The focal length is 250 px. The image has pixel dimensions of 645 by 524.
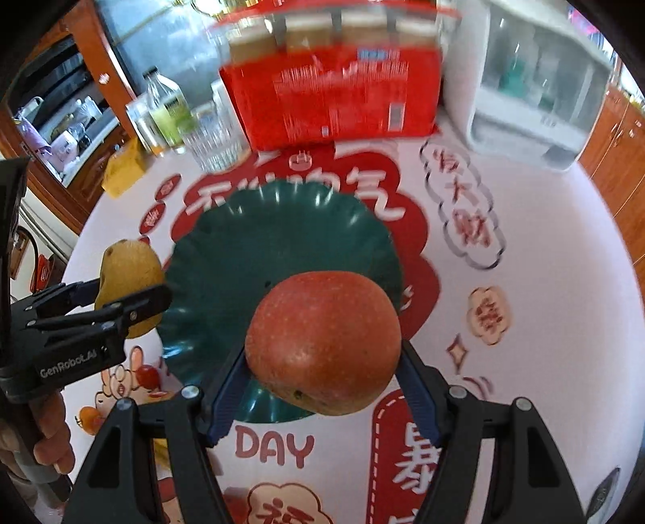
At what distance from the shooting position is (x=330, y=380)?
8.4 cm

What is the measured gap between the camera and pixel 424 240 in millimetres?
237

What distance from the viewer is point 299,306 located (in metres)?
0.091

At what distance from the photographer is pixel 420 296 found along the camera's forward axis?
213mm

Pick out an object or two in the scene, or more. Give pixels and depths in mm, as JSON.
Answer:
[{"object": "red apple", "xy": [323, 339], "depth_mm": 85}, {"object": "pear", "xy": [129, 274], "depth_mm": 125}]

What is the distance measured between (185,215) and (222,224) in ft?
0.320

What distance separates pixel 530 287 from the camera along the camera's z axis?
0.646 ft

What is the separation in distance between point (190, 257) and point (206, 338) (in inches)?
3.66

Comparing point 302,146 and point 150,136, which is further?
point 150,136

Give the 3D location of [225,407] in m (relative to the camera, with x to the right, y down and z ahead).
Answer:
(-0.036, 0.048, 0.077)

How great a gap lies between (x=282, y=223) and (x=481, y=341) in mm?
230

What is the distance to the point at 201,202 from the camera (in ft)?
1.012

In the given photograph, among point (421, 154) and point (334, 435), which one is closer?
point (334, 435)

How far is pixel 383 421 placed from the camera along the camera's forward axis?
17.1 cm

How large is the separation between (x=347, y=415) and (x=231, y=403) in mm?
126

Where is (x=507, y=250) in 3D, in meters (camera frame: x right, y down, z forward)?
(0.206, -0.031, 0.219)

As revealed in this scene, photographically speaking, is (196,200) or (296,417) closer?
(296,417)

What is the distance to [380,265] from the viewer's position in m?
0.206
